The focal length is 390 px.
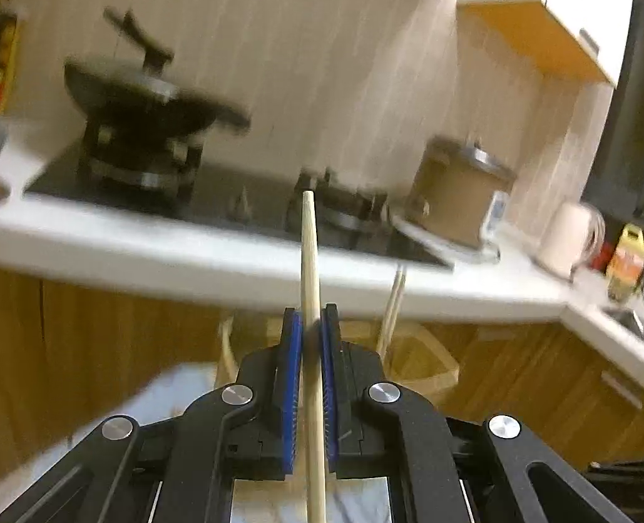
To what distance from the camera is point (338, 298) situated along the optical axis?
516 millimetres

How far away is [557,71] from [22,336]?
1.698m

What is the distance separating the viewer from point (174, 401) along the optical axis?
0.361 meters

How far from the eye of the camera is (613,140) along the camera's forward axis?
52.24 inches

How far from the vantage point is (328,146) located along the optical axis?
1.053m

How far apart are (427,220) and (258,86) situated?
0.552m

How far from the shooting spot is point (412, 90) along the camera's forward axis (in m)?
1.069

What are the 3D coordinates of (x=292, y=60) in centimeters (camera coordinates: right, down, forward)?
(-7.5, -51.8, 90.0)

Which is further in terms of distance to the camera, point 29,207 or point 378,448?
point 29,207

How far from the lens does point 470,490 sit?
6.9 centimetres

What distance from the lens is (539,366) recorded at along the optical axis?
0.894 meters

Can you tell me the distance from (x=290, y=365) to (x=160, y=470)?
4.2cm

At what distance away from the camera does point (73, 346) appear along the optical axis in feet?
1.374

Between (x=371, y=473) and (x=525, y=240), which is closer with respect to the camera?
(x=371, y=473)

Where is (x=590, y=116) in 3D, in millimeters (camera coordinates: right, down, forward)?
(1071, -543, 1171)

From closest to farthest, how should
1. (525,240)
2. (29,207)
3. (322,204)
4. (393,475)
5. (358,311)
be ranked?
(393,475)
(29,207)
(358,311)
(322,204)
(525,240)

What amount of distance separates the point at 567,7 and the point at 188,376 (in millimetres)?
1224

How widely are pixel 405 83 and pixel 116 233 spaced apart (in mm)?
958

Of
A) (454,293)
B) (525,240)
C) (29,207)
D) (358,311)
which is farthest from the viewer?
(525,240)

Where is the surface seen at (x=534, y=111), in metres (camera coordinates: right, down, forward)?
(0.862, -0.582, 1.290)

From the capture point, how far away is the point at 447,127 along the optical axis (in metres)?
1.178

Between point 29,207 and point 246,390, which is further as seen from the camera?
point 29,207

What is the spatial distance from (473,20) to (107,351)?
4.391 feet
